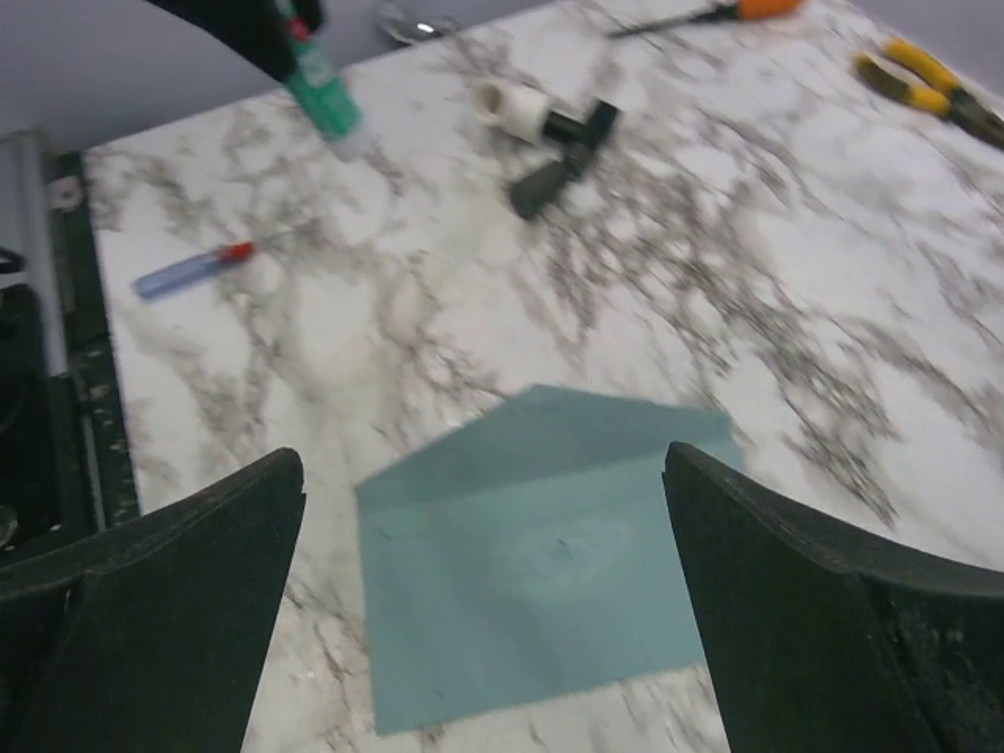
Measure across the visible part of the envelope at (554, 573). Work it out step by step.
Actual size ≈ 14.9 cm
Opposite edges: (515, 397), (580, 689)
Size in pixels = √((580 - 515)² + (689 - 397)²) = 299 px
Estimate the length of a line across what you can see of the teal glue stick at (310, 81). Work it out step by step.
Actual size ≈ 1.9 cm
Opposite edges: (292, 94), (333, 67)
Size in pixels = √((333 - 292)² + (94 - 67)²) = 49 px
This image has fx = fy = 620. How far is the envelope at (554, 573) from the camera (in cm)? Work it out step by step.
Depth = focal length · actual size / size in pixels = 620 · 14.9 / 299 = 30.9 cm
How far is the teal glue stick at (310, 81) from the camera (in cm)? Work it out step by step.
Depth = focal length · actual size / size in pixels = 620 · 1.9 / 49 = 24.0 cm
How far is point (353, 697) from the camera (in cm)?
30.1
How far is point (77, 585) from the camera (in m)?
0.071
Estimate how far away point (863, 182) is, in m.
0.461
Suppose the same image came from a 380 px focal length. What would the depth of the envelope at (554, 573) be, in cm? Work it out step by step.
Depth = focal length · actual size / size in pixels = 380 · 14.9 / 299 = 18.9 cm
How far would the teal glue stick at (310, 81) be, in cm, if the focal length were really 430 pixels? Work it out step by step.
Depth = focal length · actual size / size in pixels = 430 · 1.9 / 49 = 16.7 cm
